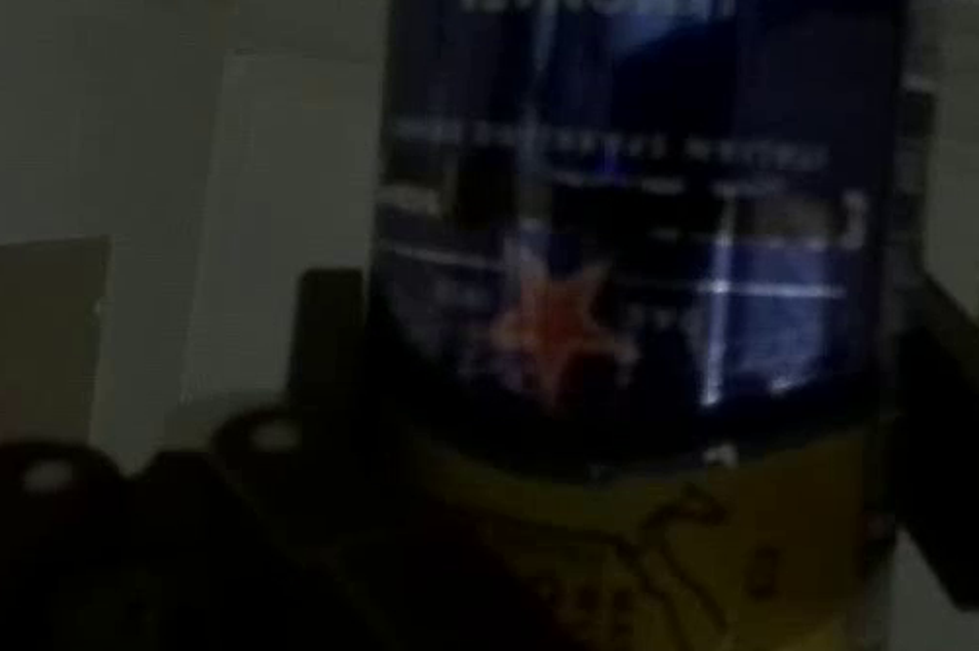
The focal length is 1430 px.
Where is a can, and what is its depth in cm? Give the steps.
Position in the image: (664, 12)
Edges: (391, 49), (931, 91)
Apparent size = √((931 − 391)² + (91 − 49)²) = 542 px
True size ≈ 5.0 cm
Distance = focal length × true size / apparent size = 1430 × 5.0 / 542 = 13.2 cm
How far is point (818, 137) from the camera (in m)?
0.127
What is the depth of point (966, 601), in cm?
13.8
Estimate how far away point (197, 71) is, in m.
0.532
